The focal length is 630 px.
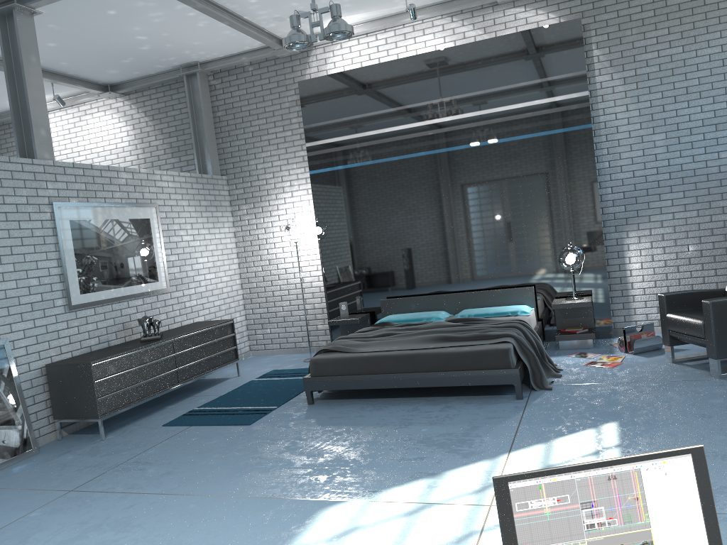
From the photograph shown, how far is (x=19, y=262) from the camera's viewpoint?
17.7 feet

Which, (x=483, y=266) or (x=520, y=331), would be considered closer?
(x=520, y=331)

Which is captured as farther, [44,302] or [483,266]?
[483,266]

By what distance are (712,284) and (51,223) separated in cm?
666

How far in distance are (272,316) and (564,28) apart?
16.5ft

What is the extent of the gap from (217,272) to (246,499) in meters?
4.84

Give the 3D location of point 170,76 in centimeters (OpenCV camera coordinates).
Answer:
(-261, -266, 852)

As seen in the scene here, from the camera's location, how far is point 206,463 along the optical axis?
4.42 meters

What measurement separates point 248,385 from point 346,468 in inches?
118

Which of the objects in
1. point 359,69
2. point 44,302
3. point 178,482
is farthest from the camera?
point 359,69

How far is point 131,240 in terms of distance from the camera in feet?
22.0

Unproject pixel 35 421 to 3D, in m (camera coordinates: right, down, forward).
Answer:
(-2.81, 1.27, 5.40)

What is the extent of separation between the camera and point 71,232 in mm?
5946

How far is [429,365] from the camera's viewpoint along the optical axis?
17.3 ft

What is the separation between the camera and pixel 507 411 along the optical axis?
4765 mm

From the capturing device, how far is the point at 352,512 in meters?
3.34

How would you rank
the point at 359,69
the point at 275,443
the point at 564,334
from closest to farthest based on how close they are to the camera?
1. the point at 275,443
2. the point at 564,334
3. the point at 359,69

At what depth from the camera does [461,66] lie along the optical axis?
724 centimetres

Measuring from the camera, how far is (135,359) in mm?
5844

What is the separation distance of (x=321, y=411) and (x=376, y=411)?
19.8 inches

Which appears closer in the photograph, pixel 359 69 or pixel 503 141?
pixel 503 141

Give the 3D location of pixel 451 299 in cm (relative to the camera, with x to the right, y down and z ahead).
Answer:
(104, 32, 739)

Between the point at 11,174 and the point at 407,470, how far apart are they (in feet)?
13.7
